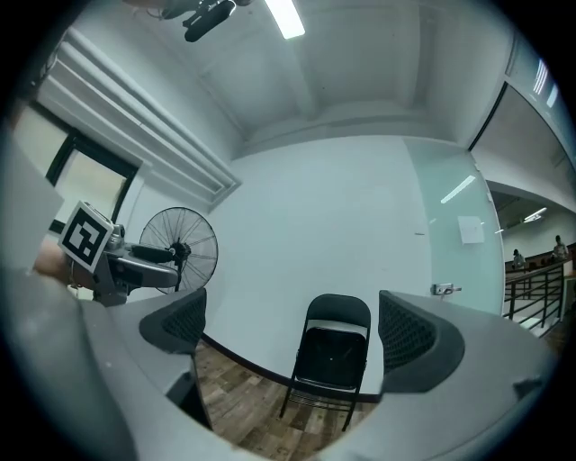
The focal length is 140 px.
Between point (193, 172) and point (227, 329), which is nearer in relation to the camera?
point (227, 329)

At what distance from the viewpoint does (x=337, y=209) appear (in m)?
1.128

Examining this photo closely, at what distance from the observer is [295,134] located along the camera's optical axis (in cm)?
181.2

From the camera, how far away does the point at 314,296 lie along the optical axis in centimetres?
98.1

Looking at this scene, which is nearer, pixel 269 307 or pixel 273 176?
pixel 269 307

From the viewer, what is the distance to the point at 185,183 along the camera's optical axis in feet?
5.108

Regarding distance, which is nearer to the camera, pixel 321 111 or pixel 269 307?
pixel 269 307

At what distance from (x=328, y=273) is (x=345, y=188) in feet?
2.478

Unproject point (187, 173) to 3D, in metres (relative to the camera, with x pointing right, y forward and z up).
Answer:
(-1.363, 1.521, 0.749)

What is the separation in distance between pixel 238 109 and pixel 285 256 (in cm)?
248.9

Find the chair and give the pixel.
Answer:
(333, 359)

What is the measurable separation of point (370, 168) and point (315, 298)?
124.8cm

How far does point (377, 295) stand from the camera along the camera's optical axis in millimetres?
817

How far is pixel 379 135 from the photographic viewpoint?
3.856ft

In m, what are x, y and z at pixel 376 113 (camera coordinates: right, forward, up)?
(1.275, 1.397, 1.653)

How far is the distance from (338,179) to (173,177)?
199.7 centimetres

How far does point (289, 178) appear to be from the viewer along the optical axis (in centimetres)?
142.6

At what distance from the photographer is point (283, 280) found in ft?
3.647
